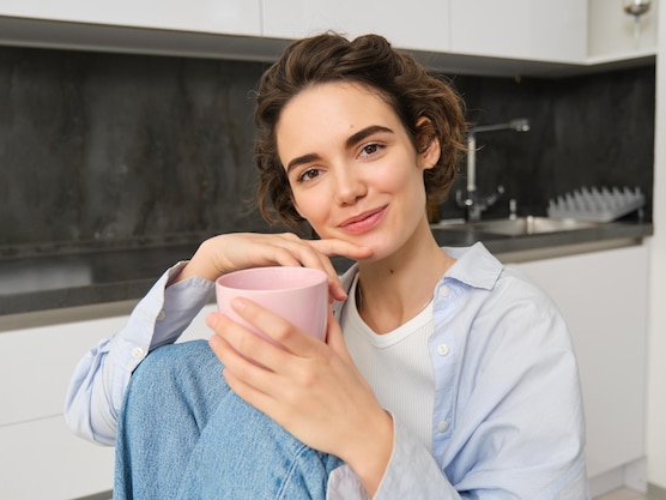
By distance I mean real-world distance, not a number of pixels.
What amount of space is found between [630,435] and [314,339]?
1.99 m

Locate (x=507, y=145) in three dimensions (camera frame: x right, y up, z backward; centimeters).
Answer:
(71, 43, -271)

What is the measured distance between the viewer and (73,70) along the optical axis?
1.85 meters

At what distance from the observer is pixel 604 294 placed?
2.07 metres

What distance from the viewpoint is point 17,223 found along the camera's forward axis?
5.97ft

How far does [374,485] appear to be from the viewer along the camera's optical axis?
1.87ft

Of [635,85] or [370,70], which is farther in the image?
[635,85]

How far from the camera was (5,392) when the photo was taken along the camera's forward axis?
1.28 m

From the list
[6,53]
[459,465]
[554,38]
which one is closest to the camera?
[459,465]

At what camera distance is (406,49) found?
1.95 m

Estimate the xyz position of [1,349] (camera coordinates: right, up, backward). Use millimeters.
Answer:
(-627, -188, -1262)

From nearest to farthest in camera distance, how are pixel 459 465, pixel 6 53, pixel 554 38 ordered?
1. pixel 459 465
2. pixel 6 53
3. pixel 554 38

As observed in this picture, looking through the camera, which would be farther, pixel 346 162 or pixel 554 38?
pixel 554 38

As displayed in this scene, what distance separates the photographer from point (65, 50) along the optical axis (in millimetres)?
1836

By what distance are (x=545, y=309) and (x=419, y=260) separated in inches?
8.8

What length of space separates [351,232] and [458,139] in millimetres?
361

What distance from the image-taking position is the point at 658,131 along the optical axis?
2.04 meters

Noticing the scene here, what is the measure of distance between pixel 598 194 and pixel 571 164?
0.96 feet

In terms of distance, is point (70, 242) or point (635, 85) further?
point (635, 85)

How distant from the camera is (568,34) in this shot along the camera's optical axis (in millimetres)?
2249

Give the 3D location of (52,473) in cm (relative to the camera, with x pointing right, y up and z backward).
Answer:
(-57, -45, -136)

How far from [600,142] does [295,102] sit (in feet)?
6.65

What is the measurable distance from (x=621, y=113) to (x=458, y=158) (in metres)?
1.65
